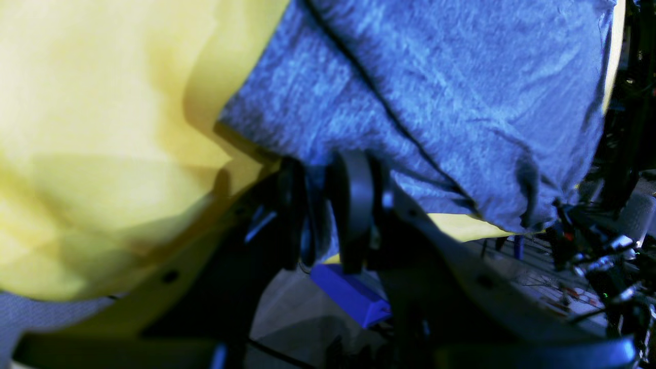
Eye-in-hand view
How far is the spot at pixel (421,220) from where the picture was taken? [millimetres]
It's 83 mm away.
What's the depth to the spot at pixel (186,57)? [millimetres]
Its depth is about 81 mm.
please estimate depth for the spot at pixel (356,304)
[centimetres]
Depth: 38.4 cm.
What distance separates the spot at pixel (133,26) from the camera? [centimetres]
Looks like 7.1 cm.
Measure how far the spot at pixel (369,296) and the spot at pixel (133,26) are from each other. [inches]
That's roughly 14.5 in.
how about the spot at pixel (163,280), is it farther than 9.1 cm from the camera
no
